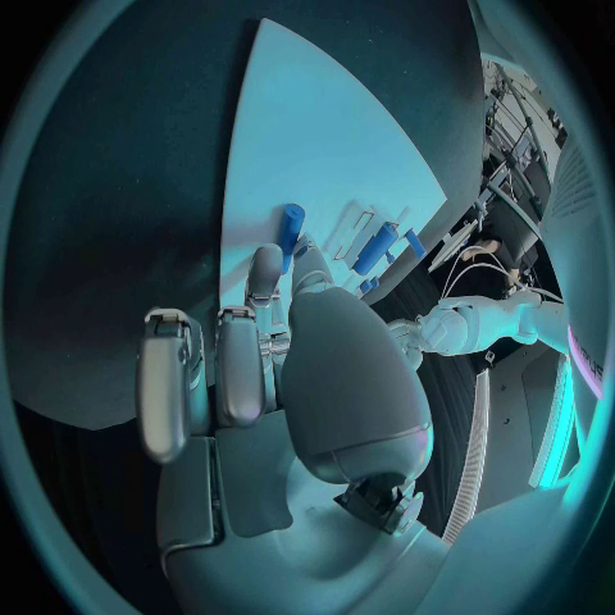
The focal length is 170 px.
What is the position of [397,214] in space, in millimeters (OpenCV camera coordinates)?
(127, -98, 197)

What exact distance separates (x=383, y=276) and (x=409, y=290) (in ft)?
5.060

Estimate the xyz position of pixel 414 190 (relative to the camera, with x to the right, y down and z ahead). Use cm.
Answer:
(14.0, -11.7, 17.0)

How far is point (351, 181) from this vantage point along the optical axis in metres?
0.119

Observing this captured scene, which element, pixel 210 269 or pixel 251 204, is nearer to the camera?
pixel 251 204

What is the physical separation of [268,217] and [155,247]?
0.074 metres

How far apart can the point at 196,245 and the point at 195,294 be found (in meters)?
0.044

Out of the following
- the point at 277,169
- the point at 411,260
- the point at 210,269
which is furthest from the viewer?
the point at 411,260

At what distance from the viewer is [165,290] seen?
0.105 metres

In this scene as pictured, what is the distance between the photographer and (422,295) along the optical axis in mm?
1774

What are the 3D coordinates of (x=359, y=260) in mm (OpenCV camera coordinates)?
(66, -43, 191)

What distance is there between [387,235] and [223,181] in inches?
6.05

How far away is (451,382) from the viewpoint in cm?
139.5

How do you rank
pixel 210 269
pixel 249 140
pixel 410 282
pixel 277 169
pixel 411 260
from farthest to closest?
pixel 410 282
pixel 411 260
pixel 210 269
pixel 277 169
pixel 249 140

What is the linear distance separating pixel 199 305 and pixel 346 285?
0.238 m

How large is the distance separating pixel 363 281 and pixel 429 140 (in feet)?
0.755

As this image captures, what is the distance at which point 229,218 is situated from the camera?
0.303ft

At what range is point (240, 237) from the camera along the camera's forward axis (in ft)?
0.355

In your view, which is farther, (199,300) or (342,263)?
(342,263)

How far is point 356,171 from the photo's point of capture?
0.113 m

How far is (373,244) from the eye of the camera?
6.76 inches

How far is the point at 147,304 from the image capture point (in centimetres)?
10.1

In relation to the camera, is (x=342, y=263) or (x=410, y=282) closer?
(x=342, y=263)
